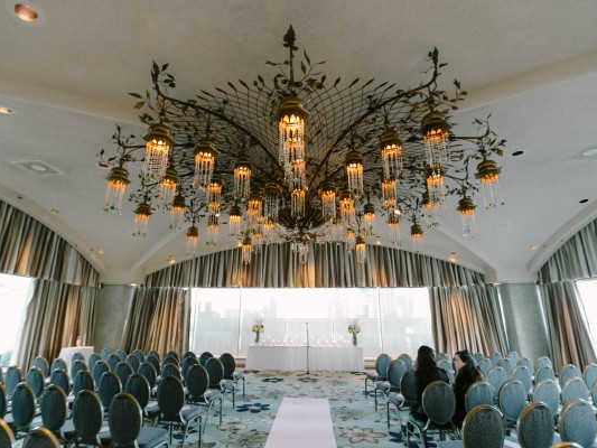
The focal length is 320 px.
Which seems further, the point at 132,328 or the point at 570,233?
the point at 132,328

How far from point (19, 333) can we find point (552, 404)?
10.2m

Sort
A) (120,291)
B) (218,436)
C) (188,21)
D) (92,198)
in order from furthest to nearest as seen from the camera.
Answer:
(120,291), (92,198), (218,436), (188,21)

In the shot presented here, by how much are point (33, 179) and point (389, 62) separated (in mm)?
6656

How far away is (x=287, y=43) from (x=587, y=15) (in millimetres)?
2632

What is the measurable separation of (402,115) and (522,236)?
6193 mm

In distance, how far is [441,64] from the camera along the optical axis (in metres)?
3.33

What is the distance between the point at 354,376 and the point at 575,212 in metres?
6.69

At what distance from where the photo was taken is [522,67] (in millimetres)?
3484

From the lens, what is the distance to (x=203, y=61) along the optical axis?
3.32 metres

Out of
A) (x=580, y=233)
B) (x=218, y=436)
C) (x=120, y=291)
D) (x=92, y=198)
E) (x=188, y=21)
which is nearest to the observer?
(x=188, y=21)

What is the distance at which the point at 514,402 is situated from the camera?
11.7ft

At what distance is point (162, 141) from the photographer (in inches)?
115

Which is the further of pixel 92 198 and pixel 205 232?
pixel 205 232

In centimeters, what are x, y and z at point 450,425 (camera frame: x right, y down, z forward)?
(162, 214, 344)

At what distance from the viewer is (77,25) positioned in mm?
2852

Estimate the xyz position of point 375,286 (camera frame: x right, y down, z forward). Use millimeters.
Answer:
(2594, 2089, 10874)

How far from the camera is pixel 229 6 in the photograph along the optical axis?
2.73 meters

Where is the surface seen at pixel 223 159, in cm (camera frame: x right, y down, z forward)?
(-119, -102, 510)

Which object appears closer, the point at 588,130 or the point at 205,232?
the point at 588,130

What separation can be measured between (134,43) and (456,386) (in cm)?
484

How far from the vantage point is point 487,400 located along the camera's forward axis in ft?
10.8

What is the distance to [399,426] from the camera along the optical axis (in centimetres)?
478
